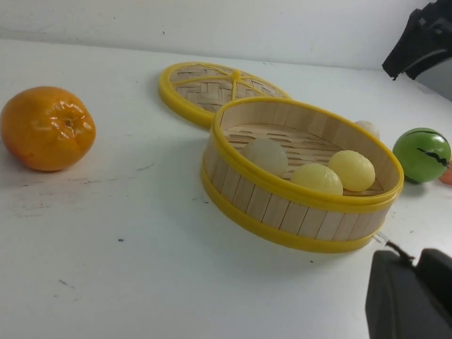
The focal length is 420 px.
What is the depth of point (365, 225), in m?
0.43
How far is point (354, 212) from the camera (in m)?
0.41
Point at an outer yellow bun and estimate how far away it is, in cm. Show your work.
Position in the image: (352, 167)
Edges: (340, 151), (367, 188)
Size in the image = √((367 − 340)² + (188 − 151)²) = 46 px
Real size ≈ 5.3 cm
Distance from the camera = focal length × real size ÷ size in the image = 420 × 5.3 ÷ 46 = 48.4 cm
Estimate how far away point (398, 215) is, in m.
0.53
